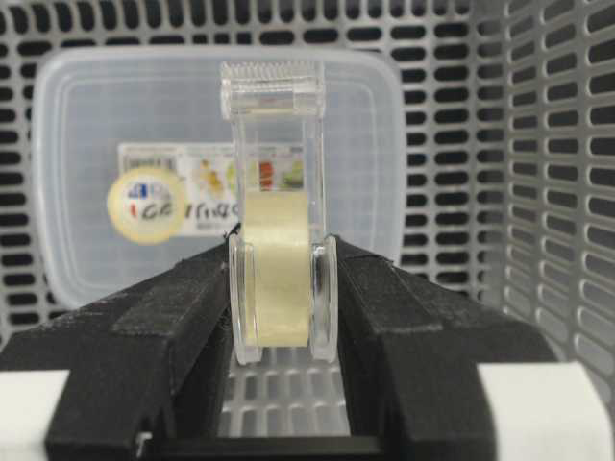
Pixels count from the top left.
- Is the spot at pixel x=23, y=317 more than 7 in from where the picture was taken? Return a boolean.
- True
- depth of the spot at pixel x=593, y=120
- Roughly 12.8 in.
- the depth at the spot at pixel x=19, y=275?
- Roughly 16.4 in.
- please estimate depth for the spot at pixel x=194, y=63
- Roughly 13.2 in.
- What depth would a depth sensor at the camera report for the spot at pixel x=97, y=199?
- Roughly 13.6 in.
- Find the distance between the spot at pixel x=97, y=199 and the spot at pixel x=19, y=275.
- Roughly 4.6 in.
